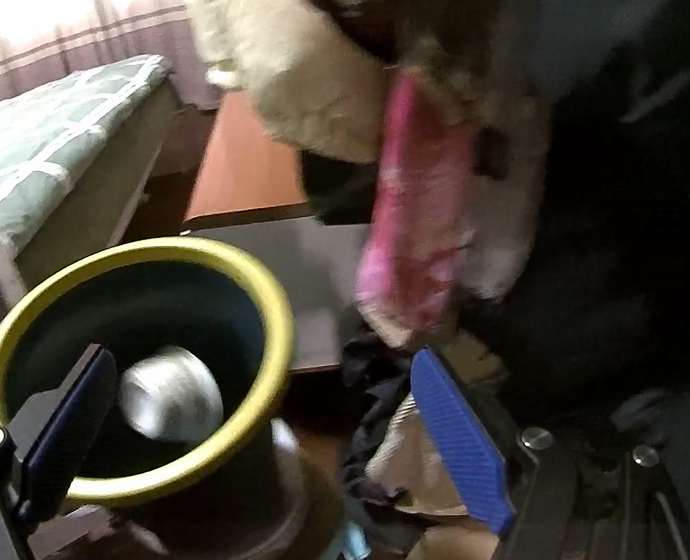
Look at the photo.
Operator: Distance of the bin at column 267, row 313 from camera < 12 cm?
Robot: No.
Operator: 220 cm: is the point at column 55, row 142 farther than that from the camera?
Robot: No.
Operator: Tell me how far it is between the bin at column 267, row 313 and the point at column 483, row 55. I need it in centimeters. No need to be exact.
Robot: 21 cm.
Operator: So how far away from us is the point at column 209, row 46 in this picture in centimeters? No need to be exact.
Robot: 31 cm.
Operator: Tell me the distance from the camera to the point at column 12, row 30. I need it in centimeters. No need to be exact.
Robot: 198 cm.
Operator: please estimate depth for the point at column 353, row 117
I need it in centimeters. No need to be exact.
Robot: 26 cm.
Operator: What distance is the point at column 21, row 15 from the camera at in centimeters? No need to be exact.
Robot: 194 cm.
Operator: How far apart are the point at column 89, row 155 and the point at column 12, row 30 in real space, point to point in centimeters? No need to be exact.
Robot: 239 cm.
